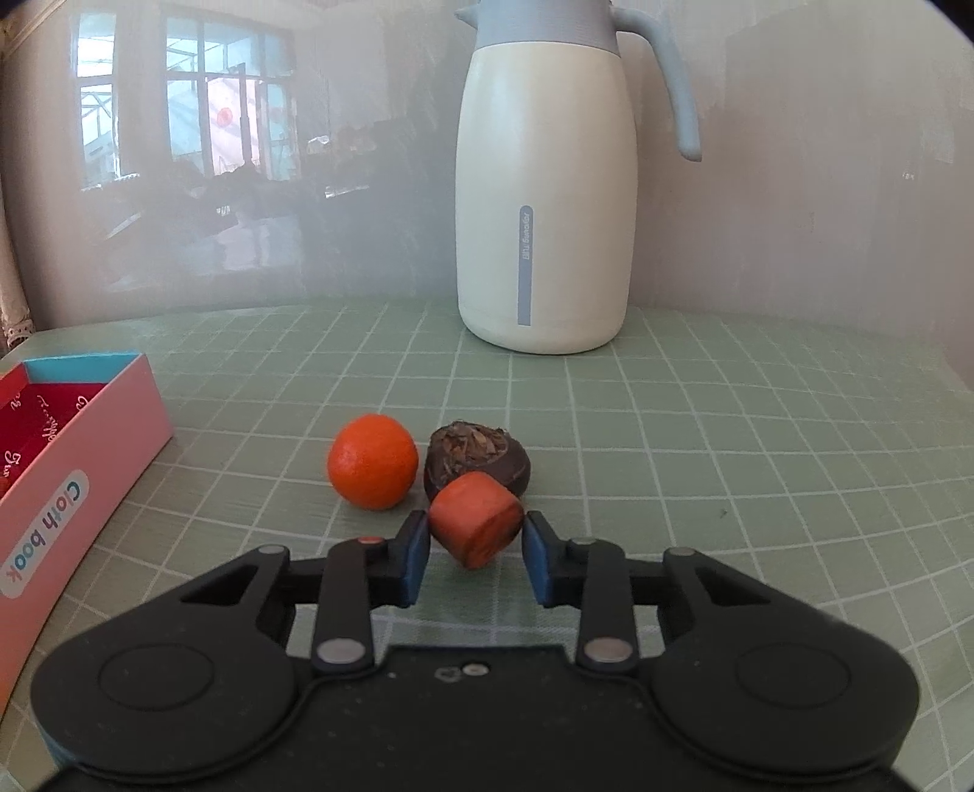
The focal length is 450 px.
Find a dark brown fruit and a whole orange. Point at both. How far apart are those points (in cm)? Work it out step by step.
Dark brown fruit: pixel (461, 446), depth ≈ 18.8 cm
Whole orange: pixel (373, 457), depth ≈ 17.6 cm
Offset in the image plane ≈ 3.5 cm
Depth offset = 18.8 - 17.6 = 1.2 cm
Straight-line distance = sqrt(offset in the image plane^2 + depth offset^2) = sqrt(3.5^2 + 1.2^2) = 3.7 cm
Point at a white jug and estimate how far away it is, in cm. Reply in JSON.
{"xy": [546, 144], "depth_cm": 23.3}
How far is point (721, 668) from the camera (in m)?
0.048
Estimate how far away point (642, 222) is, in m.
0.357
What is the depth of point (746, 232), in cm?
34.4
